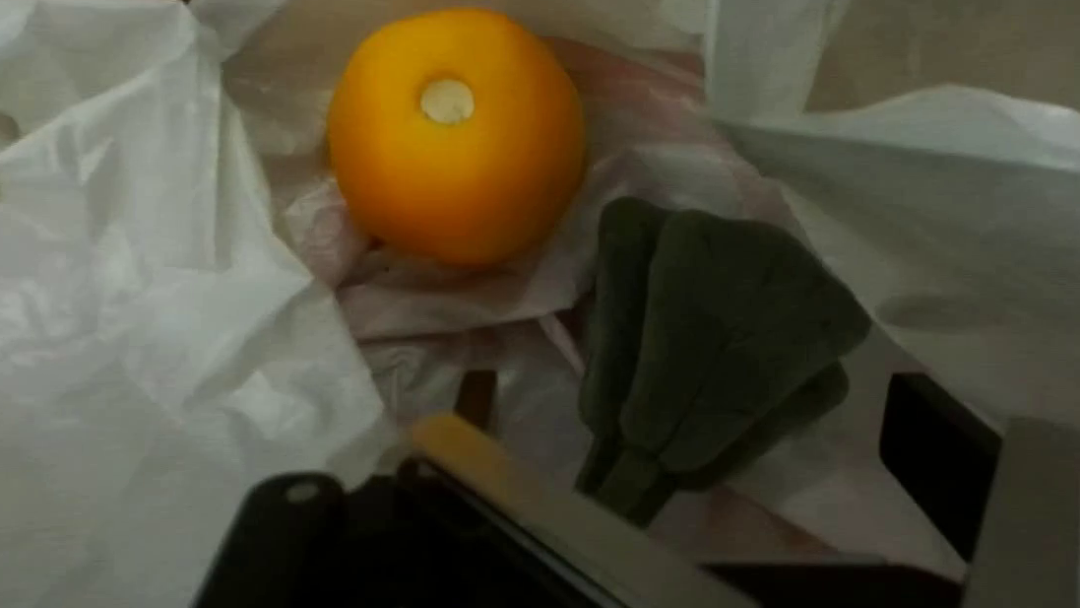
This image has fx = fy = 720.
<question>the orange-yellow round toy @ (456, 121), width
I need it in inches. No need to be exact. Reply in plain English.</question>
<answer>The orange-yellow round toy @ (456, 121) has a width of 3 in.</answer>
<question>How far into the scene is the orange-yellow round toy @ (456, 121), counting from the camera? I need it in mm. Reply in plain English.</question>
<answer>Looking through the camera, the orange-yellow round toy @ (456, 121) is about 195 mm away.</answer>
